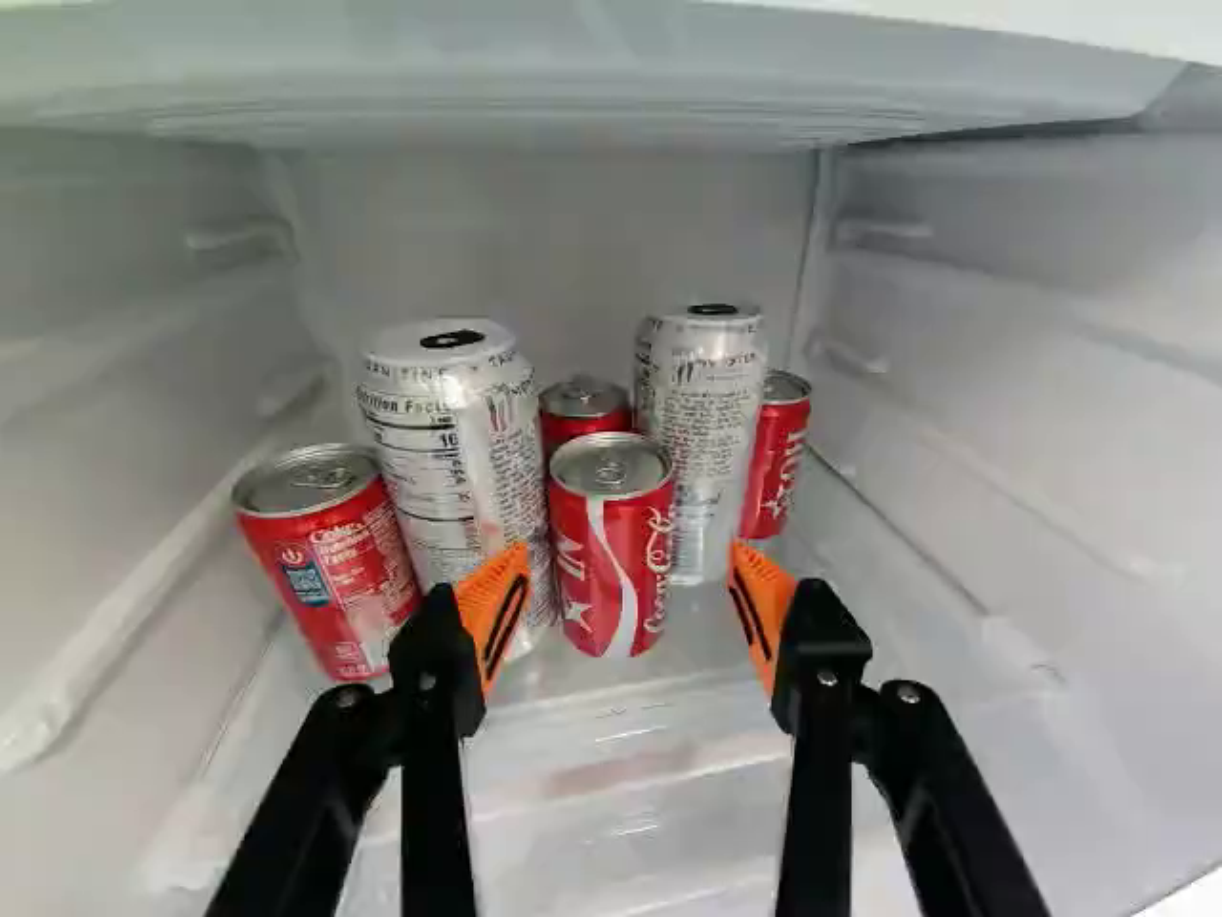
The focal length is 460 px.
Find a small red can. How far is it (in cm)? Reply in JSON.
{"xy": [611, 551], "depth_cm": 19.1}
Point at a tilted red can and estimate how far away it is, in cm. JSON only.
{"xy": [338, 583], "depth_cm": 18.6}
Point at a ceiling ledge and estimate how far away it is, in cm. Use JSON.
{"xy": [573, 77], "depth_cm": 9.6}
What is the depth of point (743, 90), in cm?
11.1
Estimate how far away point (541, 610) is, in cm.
22.7
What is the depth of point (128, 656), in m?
0.159
